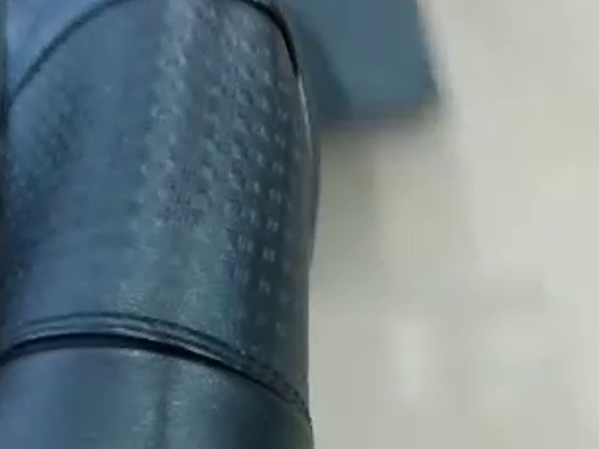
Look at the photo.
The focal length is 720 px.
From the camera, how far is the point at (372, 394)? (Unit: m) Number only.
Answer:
0.333
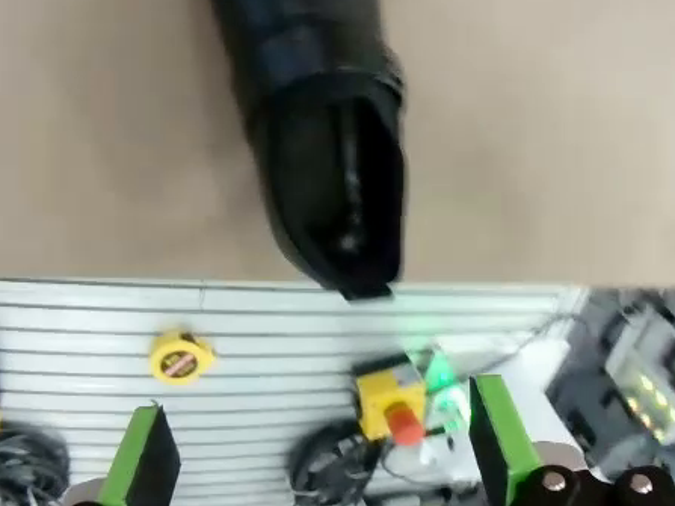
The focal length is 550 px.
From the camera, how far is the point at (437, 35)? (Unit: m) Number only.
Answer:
0.311
